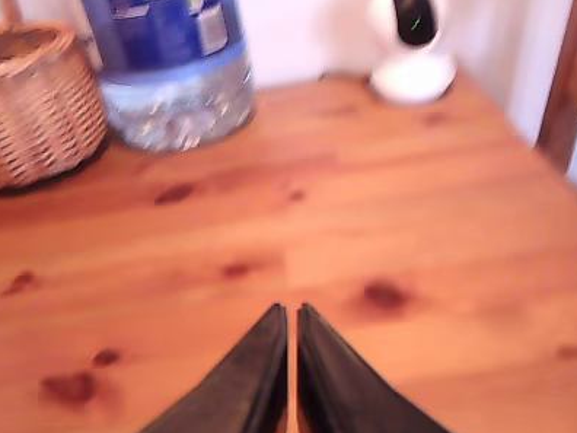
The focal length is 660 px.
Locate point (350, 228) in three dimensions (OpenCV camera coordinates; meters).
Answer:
(0.046, 0.009, 0.493)

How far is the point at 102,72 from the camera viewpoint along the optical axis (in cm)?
61.6

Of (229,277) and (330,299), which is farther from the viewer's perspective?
(229,277)

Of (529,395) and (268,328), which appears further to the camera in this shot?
(529,395)

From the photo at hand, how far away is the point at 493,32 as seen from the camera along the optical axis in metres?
0.747

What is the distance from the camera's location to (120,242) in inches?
20.62

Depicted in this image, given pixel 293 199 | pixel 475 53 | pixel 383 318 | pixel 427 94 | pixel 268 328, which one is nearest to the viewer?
pixel 268 328

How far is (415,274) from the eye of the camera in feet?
1.427

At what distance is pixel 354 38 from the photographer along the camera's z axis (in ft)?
2.418

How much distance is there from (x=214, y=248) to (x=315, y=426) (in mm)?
397

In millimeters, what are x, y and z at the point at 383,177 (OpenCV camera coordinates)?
(80, -33, 550)

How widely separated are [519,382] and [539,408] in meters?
0.018

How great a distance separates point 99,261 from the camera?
0.505 metres

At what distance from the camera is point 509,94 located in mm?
794

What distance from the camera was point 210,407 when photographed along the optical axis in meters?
0.091

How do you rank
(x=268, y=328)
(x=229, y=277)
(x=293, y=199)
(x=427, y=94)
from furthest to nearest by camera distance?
1. (x=427, y=94)
2. (x=293, y=199)
3. (x=229, y=277)
4. (x=268, y=328)

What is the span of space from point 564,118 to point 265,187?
1.174ft

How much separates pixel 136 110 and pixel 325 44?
0.236 m

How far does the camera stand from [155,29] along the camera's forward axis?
57.6cm

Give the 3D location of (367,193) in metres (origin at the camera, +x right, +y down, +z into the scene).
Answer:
(0.064, -0.019, 0.531)

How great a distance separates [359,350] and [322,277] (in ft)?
0.243

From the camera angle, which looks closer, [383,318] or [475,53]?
[383,318]

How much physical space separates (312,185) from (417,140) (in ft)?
0.369
